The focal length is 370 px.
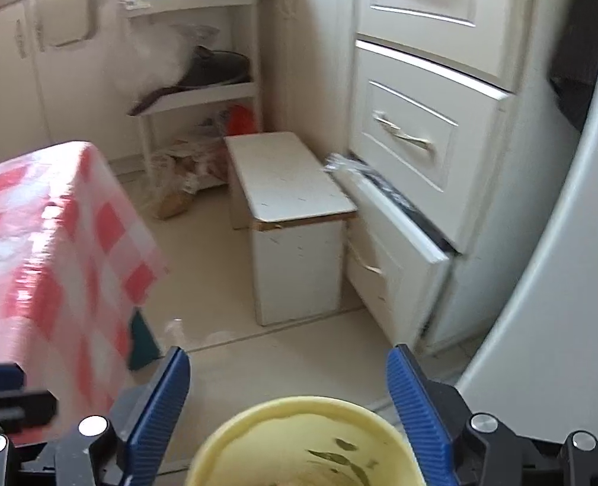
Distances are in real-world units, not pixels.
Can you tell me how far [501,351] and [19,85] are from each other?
4.371 feet

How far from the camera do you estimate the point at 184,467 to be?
47.0 cm

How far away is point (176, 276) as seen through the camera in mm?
808

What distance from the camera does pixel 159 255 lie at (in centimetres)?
52.5

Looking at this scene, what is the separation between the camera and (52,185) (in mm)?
312

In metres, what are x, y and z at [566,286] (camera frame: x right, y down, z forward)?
(0.145, 0.021, 0.159)

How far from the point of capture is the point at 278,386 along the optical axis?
60.2 centimetres

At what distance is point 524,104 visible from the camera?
315 mm

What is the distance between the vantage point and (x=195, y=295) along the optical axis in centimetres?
76.5

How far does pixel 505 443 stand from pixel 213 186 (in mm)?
1059

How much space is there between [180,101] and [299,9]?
0.380 m

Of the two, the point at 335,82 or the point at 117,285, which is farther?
the point at 335,82

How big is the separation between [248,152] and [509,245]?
0.532 m

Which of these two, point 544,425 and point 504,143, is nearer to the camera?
point 544,425

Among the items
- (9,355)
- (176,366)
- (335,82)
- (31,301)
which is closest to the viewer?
(176,366)

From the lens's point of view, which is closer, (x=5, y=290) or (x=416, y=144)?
(x=5, y=290)

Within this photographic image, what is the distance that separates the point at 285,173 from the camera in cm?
67.6

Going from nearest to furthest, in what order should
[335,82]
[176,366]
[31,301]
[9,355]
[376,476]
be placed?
[176,366]
[9,355]
[31,301]
[376,476]
[335,82]

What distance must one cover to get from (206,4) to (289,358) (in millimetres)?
840

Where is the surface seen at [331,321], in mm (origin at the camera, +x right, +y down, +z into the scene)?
(66, 157, 720)

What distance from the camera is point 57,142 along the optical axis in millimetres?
1001

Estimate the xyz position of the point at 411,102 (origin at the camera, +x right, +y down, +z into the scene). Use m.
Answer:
(0.153, -0.193, 0.458)

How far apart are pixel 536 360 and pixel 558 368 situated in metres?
0.018
